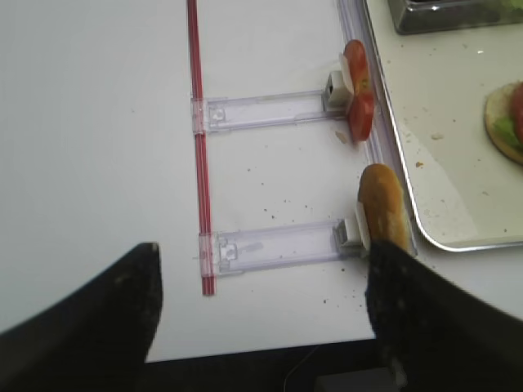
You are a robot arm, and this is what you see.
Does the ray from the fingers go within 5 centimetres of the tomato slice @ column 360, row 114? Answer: no
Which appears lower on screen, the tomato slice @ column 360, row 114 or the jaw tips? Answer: the jaw tips
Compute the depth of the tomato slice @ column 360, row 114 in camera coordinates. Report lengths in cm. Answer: 34.8
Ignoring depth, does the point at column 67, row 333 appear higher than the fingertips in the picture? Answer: no
